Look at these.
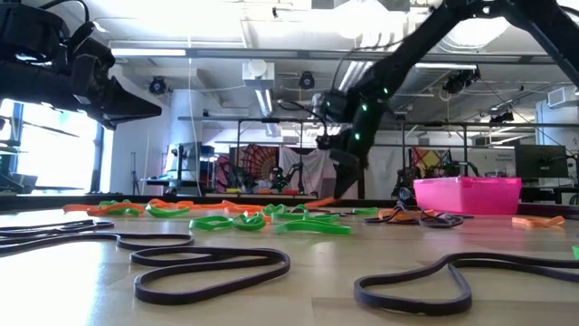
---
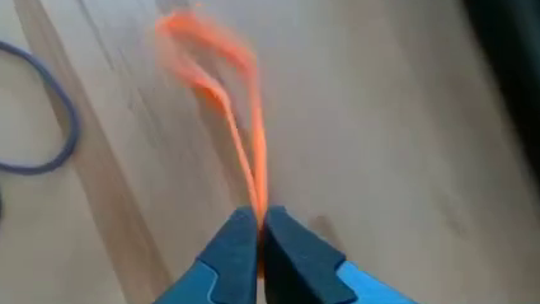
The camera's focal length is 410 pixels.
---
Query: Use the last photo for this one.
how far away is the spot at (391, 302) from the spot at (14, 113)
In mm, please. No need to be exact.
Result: ~120 mm
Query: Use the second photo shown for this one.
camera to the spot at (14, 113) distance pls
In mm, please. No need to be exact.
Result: Approximately 122 mm.
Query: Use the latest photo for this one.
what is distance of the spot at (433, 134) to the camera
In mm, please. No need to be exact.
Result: Depth: 145 mm.
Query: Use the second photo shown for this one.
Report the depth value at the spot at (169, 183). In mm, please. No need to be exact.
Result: Roughly 129 mm from the viewpoint.
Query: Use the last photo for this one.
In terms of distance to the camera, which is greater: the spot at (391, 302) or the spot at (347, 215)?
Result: Looks like the spot at (347, 215).
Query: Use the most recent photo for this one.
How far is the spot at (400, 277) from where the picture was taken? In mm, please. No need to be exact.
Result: Looks like 141 mm.
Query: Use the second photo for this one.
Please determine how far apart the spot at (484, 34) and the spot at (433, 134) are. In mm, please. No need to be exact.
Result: roughly 37 mm
